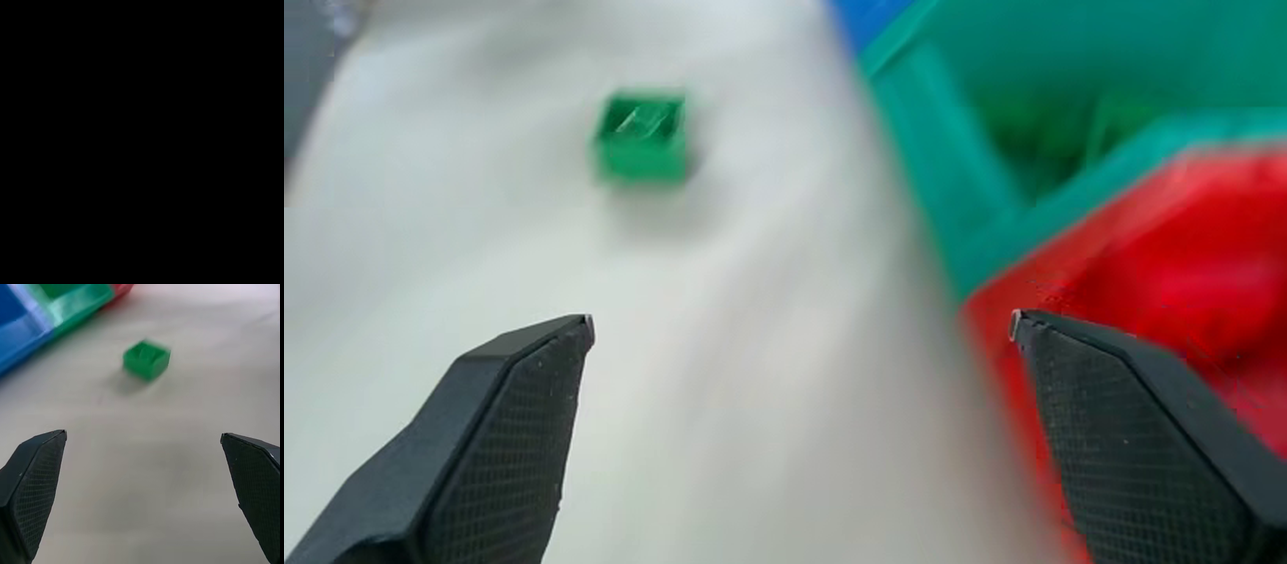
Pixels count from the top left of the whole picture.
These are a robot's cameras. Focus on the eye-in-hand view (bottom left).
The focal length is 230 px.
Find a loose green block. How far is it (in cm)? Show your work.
Location: (146, 359)
Endpoints: (127, 350), (165, 368)
Size in the image = sqrt((165 - 127)^2 + (368 - 350)^2) = 42 px
True size ≈ 3.9 cm
Distance from the camera = focal length * true size / size in the image = 230 * 3.9 / 42 = 21.4 cm
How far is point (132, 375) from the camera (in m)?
0.21
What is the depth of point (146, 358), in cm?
20.7
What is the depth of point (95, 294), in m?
0.25
